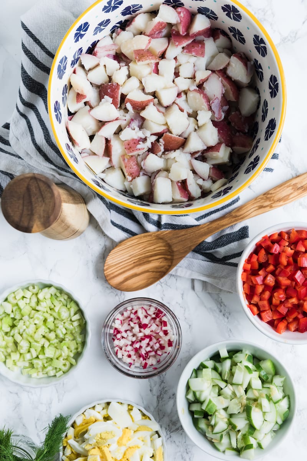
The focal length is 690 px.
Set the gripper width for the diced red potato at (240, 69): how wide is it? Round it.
The diced red potato at (240, 69) measures 3 centimetres across.
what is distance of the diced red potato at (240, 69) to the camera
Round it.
Relative to the camera, the diced red potato at (240, 69) sits at a depth of 73 centimetres.
